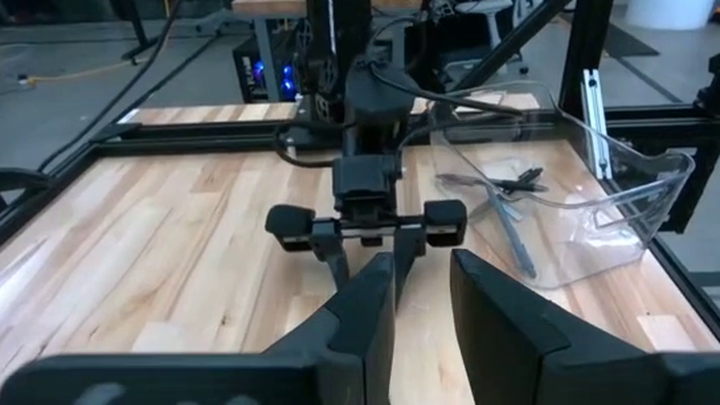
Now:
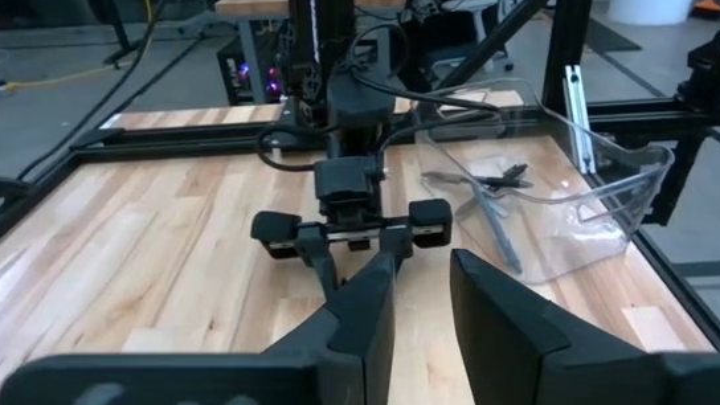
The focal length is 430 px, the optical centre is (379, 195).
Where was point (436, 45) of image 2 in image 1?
[449, 47]
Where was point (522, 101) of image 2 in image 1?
[538, 104]
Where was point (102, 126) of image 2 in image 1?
[120, 121]
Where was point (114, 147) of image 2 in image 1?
[132, 142]
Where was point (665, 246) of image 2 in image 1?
[681, 255]
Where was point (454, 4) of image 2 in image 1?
[469, 6]
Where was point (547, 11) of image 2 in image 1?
[564, 14]
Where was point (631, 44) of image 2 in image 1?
[649, 49]
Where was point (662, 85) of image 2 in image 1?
[679, 91]
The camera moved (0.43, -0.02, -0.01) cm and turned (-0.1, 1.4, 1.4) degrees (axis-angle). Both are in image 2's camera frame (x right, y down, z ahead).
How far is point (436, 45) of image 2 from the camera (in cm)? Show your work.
Same point in image 1: (449, 47)
Lens distortion: small
Corrected for the turn = (449, 47) rotated by (0.1, -1.4, -1.4) degrees = (435, 45)
Disparity in x = 435 − 436 = -1 px, too small to triangulate
Depth by eye ≈ 213.6 cm
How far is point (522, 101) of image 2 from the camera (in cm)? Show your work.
Same point in image 1: (538, 104)
Lens distortion: small
Corrected for the turn = (538, 104) rotated by (0.1, -1.4, -1.4) degrees = (524, 100)
Disparity in x = 524 − 522 = 2 px, too small to triangulate
Depth by eye ≈ 65.1 cm
